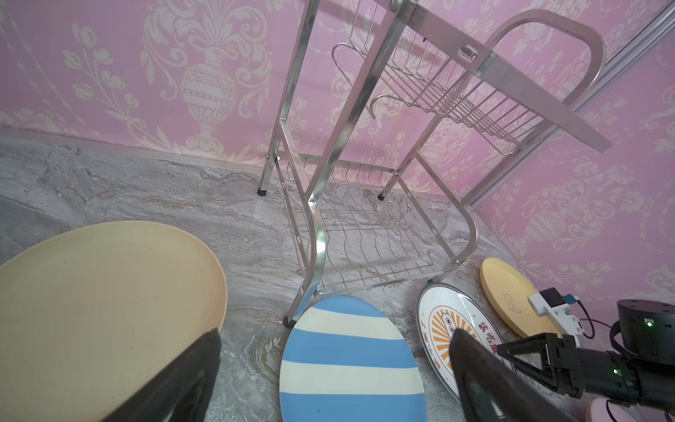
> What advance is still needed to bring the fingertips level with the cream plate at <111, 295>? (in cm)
Looks like 12.7 cm.
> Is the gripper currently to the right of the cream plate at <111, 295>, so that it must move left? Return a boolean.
true
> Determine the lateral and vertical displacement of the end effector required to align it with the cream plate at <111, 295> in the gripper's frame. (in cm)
The gripper should go 23.6 cm left and 10.4 cm down.
